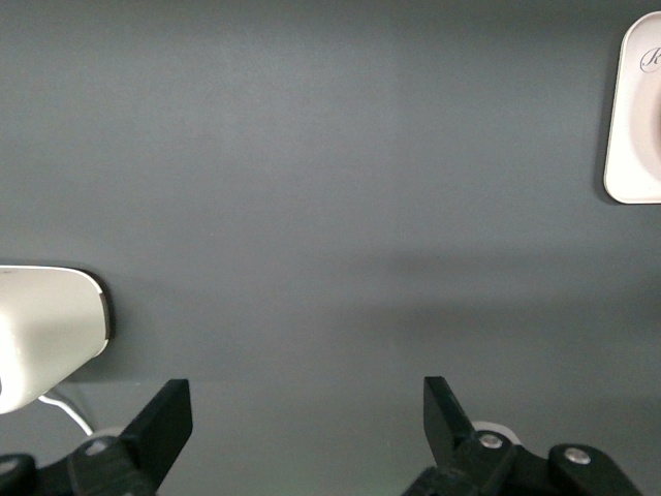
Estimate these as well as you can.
The image puts point [493, 289] at a depth of 548 mm.
The tray seen at [635, 125] appears at a camera distance of 488 mm.
The 3D distance between point [273, 90] and point [62, 361] comes to 420 mm.
Point [172, 427] is at a depth of 135 mm.
Of point [62, 361] and point [20, 227], the camera is farther from point [20, 227].
